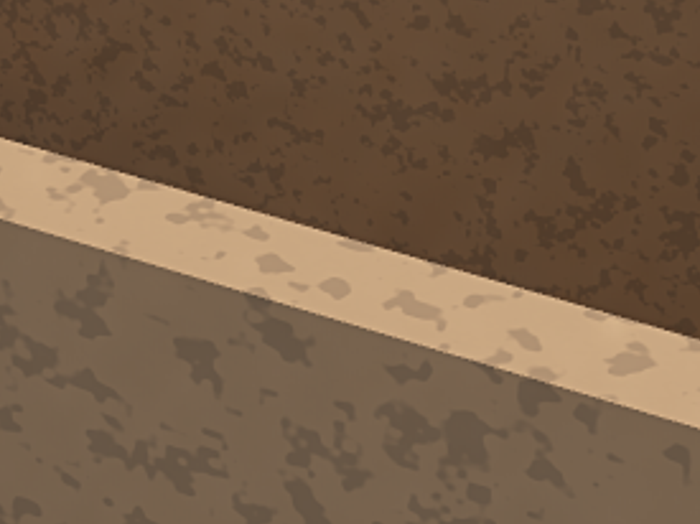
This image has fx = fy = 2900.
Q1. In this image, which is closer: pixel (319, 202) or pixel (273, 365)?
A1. pixel (273, 365)

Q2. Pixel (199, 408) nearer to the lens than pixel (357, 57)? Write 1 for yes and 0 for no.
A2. 1

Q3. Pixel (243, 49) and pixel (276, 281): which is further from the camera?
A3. pixel (243, 49)

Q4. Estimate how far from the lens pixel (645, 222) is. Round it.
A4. 60 cm

